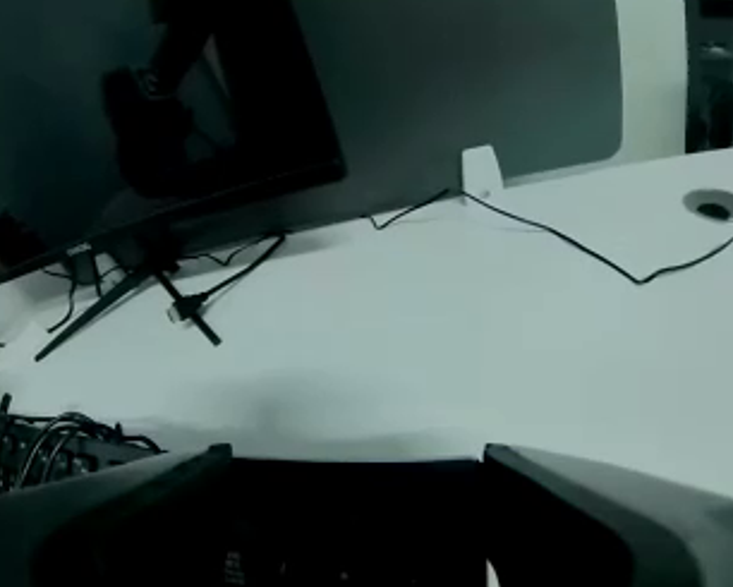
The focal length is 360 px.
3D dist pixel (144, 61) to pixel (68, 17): 3.0 in
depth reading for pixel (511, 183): 14.3 in
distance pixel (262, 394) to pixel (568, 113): 14.7 in
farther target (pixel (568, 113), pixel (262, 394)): pixel (568, 113)
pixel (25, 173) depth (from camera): 10.5 in
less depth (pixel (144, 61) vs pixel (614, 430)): pixel (614, 430)
